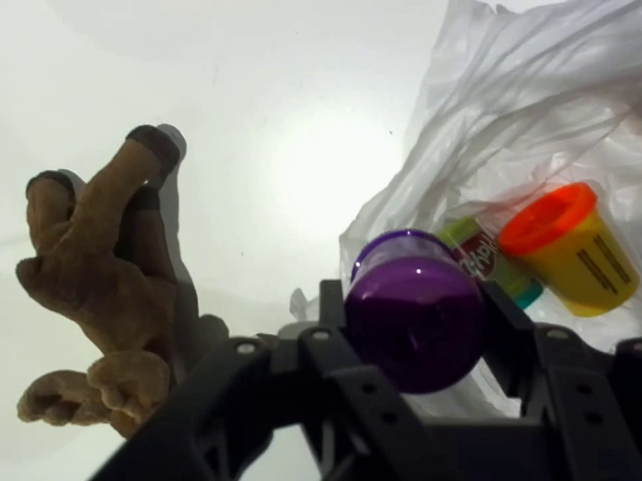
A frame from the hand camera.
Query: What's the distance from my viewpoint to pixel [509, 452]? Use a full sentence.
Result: The estimated depth of pixel [509, 452] from the camera is 88mm.
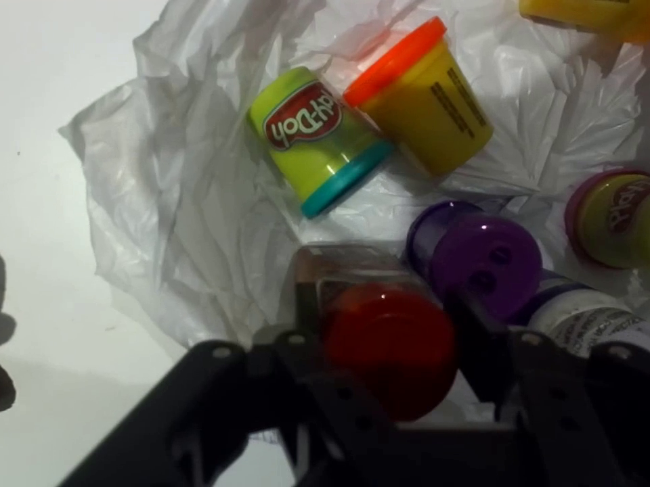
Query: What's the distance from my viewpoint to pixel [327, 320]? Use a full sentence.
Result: The estimated depth of pixel [327, 320] from the camera is 149mm.
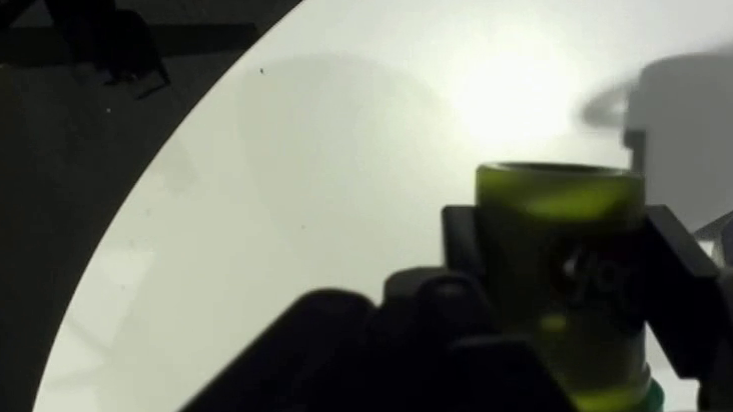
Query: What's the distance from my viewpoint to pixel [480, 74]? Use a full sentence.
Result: The estimated depth of pixel [480, 74] from the camera is 279mm.
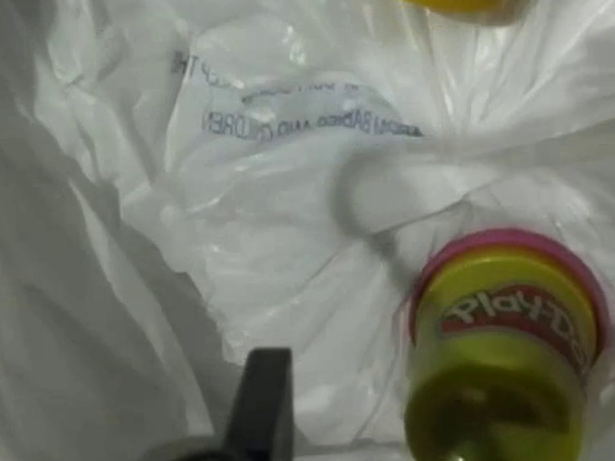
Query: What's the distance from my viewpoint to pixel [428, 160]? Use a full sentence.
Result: The estimated depth of pixel [428, 160] from the camera is 219mm.
